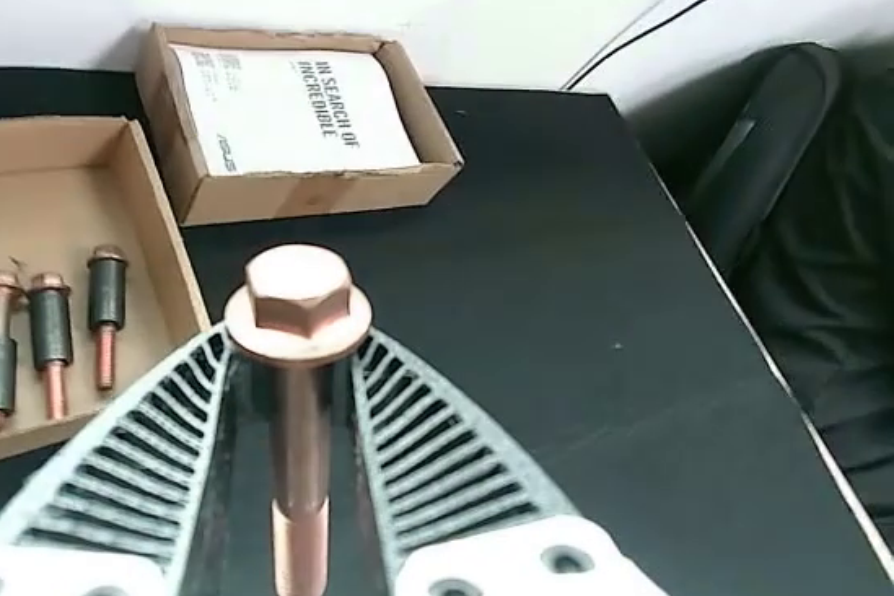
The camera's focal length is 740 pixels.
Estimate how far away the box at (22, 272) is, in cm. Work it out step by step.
Actual size: about 16.2 cm
Edge pixels: (15, 120), (32, 449)
Size in pixels = sqrt((32 - 15)^2 + (449 - 120)^2) = 329 px
Distance = focal length * actual size / size in pixels = 740 * 16.2 / 329 = 36.4 cm
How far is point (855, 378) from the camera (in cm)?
85.5
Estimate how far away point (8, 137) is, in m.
0.379
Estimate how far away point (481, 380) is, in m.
0.489
